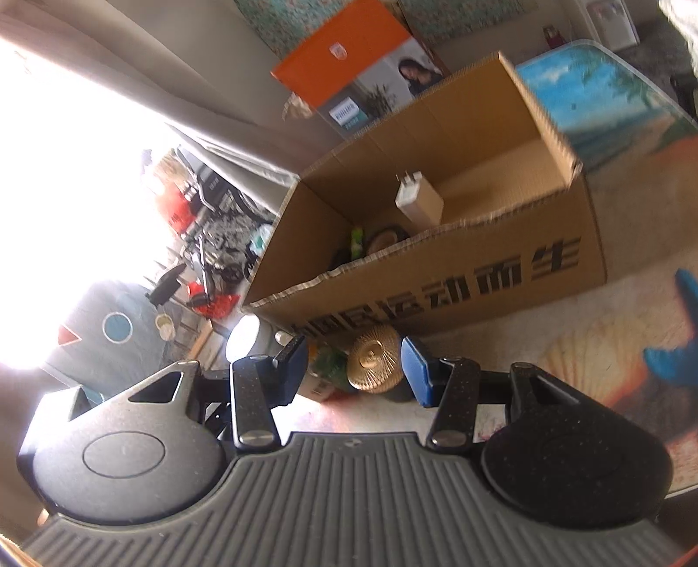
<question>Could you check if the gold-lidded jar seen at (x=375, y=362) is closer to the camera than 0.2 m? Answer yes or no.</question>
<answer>no</answer>
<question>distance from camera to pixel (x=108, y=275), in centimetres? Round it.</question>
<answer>181 cm</answer>
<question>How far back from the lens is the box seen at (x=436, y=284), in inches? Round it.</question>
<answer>9 in</answer>
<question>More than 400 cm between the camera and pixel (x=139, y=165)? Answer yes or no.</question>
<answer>no</answer>
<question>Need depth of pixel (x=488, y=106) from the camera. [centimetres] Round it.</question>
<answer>31 cm</answer>
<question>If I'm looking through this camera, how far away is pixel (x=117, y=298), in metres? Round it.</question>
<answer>1.83 m</answer>
